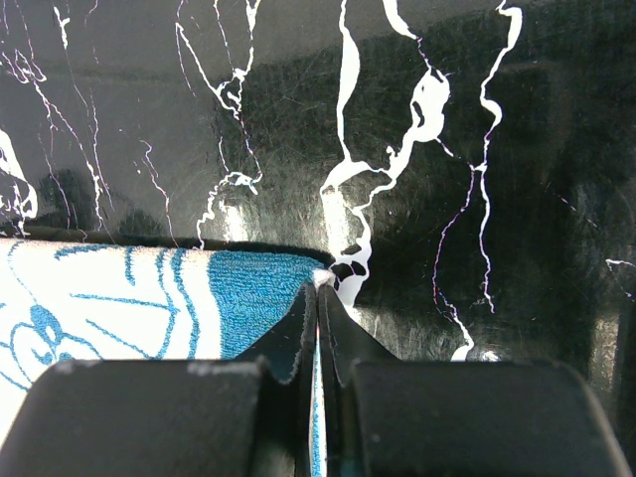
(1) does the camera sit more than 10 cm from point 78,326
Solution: yes
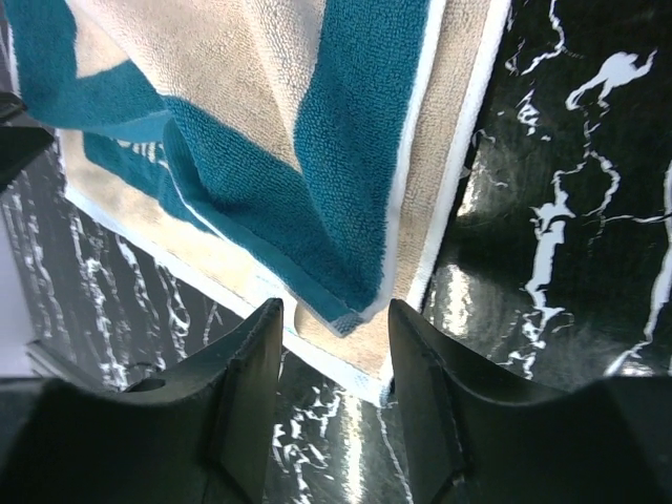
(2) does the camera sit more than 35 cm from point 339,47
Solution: no
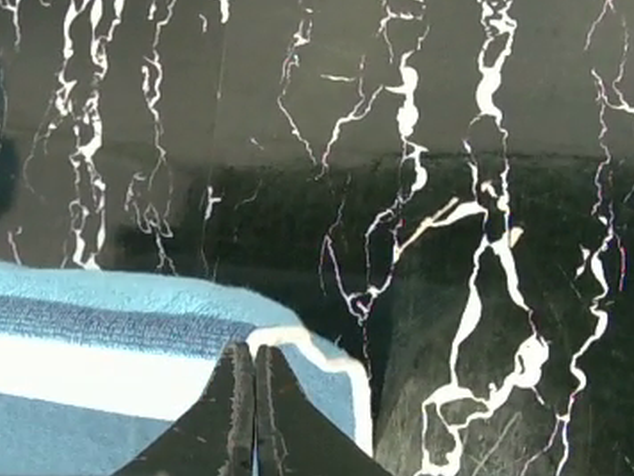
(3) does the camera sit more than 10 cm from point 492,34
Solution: yes
